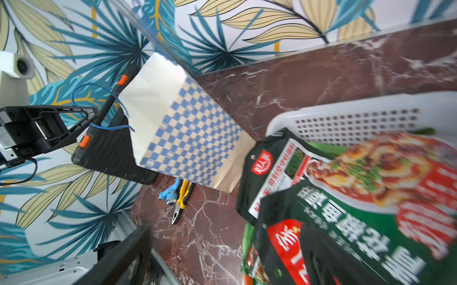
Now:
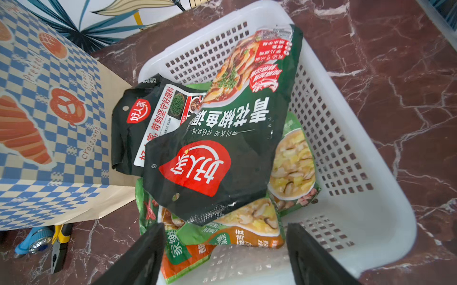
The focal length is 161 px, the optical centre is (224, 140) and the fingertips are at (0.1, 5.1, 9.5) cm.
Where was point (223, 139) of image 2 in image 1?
[339, 249]
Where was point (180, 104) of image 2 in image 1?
[296, 162]
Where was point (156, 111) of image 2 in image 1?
[275, 167]
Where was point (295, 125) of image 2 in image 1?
out of view
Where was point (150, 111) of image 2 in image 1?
[270, 166]
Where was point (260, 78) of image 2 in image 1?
[418, 223]
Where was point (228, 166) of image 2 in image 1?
out of view
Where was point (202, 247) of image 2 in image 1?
out of view
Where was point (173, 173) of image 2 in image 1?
[278, 242]
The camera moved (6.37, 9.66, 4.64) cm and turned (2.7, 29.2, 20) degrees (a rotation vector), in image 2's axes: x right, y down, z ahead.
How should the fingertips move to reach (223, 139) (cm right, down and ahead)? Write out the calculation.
Match in image 1: (339, 249)
Lens distortion: small, but non-square pixels can throw off triangulation
Estimated depth ≈ 18.0 cm
Right of the camera = (x - centre x) × depth / focal length = (223 - 224) × 18.0 / 161 = -0.1 cm
Down from the camera = (y - centre y) × depth / focal length = (139 - 140) × 18.0 / 161 = -0.1 cm
From the fingertips = (right, down, depth) - fingertips = (-0.1, -0.1, 18.0) - (0.1, 5.1, 9.5) = (-0.2, -5.2, 8.5) cm
If I closed now, would that point be between the fingertips? no
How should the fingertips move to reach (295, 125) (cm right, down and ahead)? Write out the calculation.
Match in image 1: out of view, so can't triangulate
Estimated depth ≈ 20.3 cm
Right of the camera = (x - centre x) × depth / focal length = (295 - 224) × 20.3 / 161 = 9.0 cm
Down from the camera = (y - centre y) × depth / focal length = (125 - 140) × 20.3 / 161 = -1.9 cm
From the fingertips = (right, down, depth) - fingertips = (9.0, -1.9, 20.3) - (0.1, 5.1, 9.5) = (8.9, -7.0, 10.8) cm
If I closed now, would that point be between the fingertips? no
